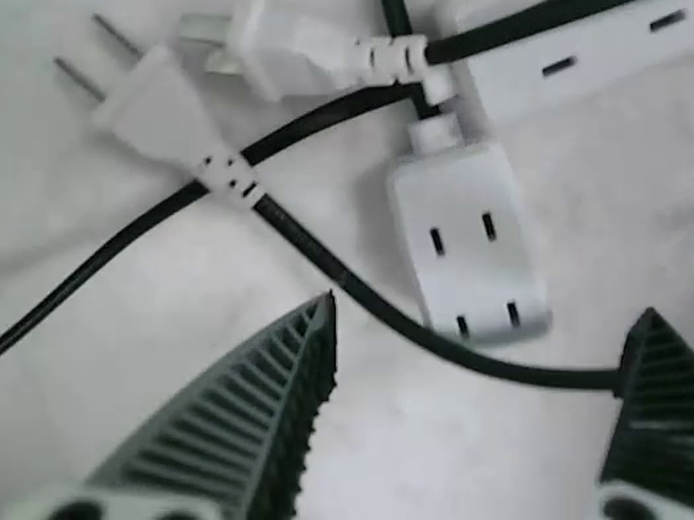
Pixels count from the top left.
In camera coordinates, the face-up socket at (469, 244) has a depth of 13 centimeters.
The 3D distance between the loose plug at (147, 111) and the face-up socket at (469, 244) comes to 7 centimeters.
